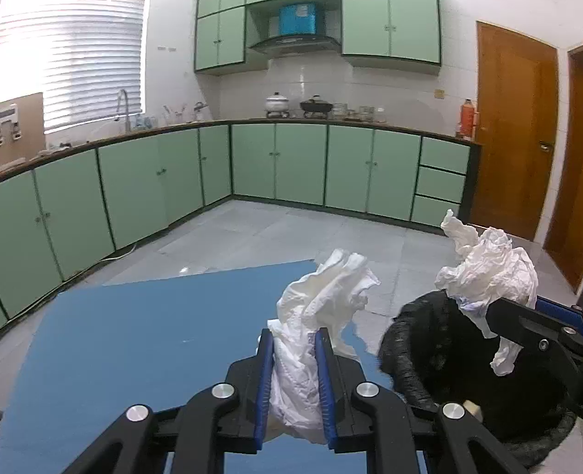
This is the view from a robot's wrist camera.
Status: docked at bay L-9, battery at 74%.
Need the farther of the surface at <450, 257> and the surface at <68, 301> from the camera.

The surface at <450, 257>

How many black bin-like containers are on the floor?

One

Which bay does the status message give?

L-9

The hood at <293, 45> or the mat at <132, 341>, farther from camera?

The hood

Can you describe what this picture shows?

Crumpled white material is near dark grippers in a kitchen with pale green cabinets, with a blue surface and a black bin-like container below.

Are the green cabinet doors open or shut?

Shut

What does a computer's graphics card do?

It produces the images that are shown on the screen.

